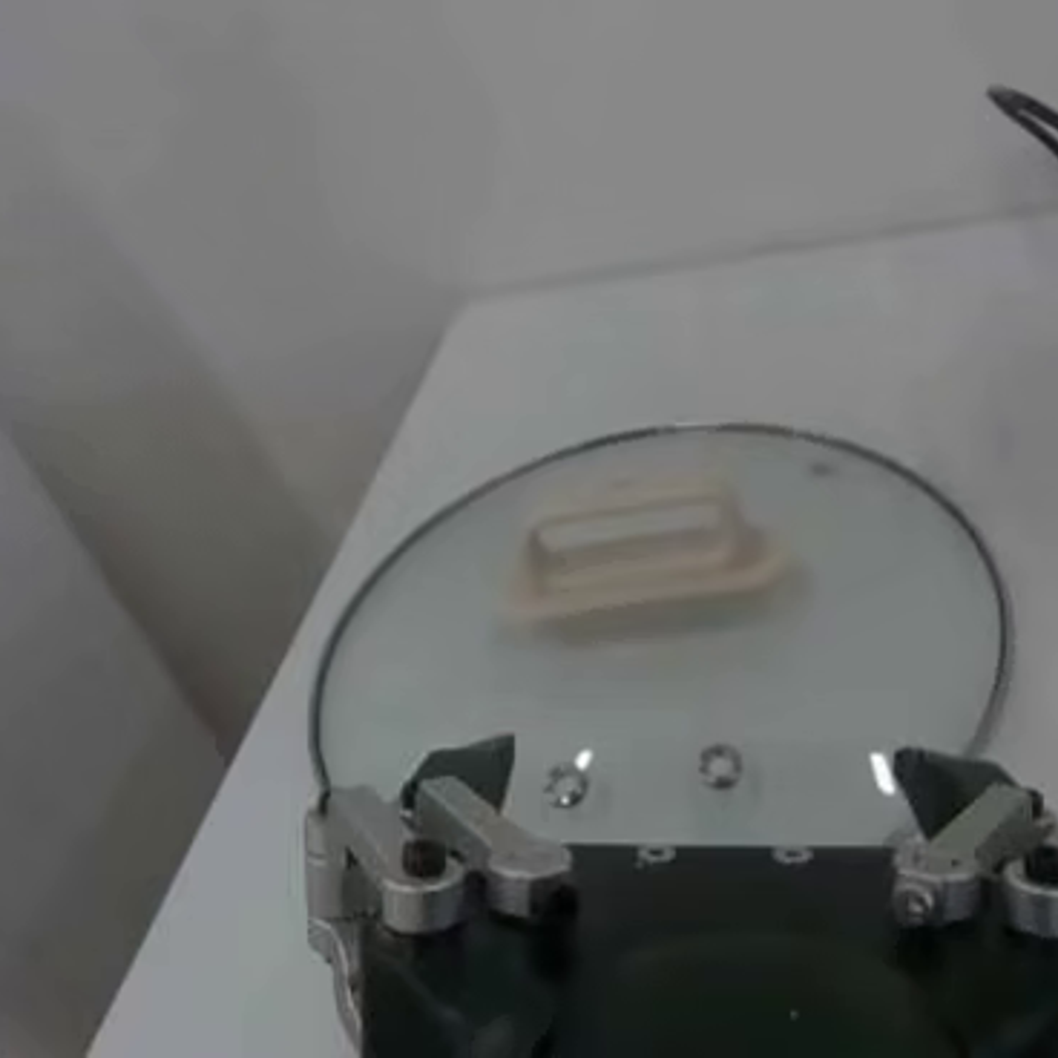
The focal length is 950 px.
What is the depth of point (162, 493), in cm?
80.5
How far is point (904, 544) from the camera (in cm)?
40.5
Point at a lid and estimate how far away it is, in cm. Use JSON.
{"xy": [700, 608], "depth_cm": 39.2}
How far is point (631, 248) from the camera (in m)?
0.675
